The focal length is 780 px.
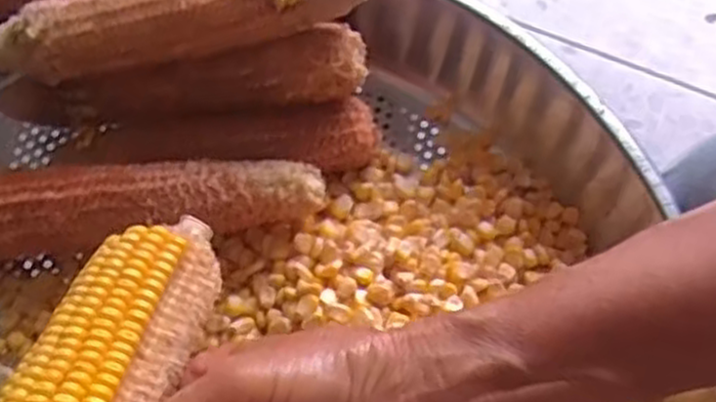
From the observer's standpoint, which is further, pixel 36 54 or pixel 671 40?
pixel 671 40

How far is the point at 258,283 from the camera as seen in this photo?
1.262 ft

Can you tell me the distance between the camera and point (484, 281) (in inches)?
14.93

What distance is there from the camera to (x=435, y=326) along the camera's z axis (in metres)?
0.264

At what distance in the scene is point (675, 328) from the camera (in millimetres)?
258

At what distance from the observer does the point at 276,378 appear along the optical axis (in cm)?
24.0

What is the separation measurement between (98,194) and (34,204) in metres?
0.030

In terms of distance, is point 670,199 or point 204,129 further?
point 204,129

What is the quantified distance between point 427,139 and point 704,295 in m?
0.211

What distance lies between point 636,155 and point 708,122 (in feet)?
1.921

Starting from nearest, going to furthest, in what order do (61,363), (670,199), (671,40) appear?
(61,363) → (670,199) → (671,40)

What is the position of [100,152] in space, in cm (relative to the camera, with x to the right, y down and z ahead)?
(-13.3, -2.5, 40.9)

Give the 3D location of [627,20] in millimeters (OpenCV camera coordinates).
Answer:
(332, -222, 951)

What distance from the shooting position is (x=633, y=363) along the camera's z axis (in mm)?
261

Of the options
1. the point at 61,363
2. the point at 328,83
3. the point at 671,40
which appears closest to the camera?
the point at 61,363

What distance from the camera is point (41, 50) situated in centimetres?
37.6

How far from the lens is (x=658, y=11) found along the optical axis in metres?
0.957

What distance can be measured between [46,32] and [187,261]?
0.152 metres

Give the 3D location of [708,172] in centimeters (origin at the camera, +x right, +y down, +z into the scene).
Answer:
(15.6, -1.3, 34.1)

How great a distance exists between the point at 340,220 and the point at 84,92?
0.145m

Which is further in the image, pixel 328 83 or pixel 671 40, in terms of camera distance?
pixel 671 40

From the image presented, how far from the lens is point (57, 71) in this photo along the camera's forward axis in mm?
381

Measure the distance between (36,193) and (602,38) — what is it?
74.5cm
